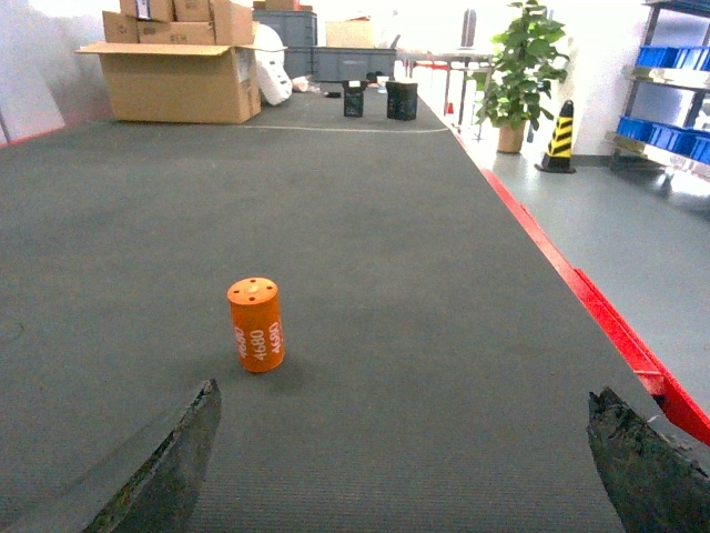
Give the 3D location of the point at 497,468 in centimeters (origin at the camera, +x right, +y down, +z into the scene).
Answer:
(10.1, 14.3, 33.0)

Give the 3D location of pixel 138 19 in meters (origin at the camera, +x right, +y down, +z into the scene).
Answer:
(-0.732, -0.842, 1.445)

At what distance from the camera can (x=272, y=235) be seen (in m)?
0.702

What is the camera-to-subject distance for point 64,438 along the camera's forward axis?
34.8cm

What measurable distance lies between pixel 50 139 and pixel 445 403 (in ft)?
4.647

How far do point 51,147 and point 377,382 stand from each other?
1246mm

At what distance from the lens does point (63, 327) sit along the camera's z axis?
474 millimetres

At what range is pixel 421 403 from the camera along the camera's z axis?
1.265 feet

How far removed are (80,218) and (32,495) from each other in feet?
1.859

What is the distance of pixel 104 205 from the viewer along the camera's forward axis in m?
0.810

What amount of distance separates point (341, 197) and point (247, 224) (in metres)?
0.213

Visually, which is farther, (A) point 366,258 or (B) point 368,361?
(A) point 366,258

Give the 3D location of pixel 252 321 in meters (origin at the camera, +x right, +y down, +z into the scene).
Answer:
(-0.095, 0.039, 0.387)

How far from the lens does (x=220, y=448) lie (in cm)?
34.2

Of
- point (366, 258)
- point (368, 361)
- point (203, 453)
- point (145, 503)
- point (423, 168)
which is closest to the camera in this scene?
point (145, 503)

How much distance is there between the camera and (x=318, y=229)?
73.5 centimetres

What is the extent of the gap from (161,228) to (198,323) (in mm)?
311

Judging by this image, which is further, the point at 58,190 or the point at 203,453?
the point at 58,190

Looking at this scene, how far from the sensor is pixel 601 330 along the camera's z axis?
1.585 feet

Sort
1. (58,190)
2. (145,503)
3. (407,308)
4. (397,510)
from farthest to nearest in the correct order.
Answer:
1. (58,190)
2. (407,308)
3. (397,510)
4. (145,503)

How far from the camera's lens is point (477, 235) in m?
0.720

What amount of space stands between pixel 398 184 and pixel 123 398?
70.9 centimetres

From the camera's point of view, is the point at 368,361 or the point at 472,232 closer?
the point at 368,361
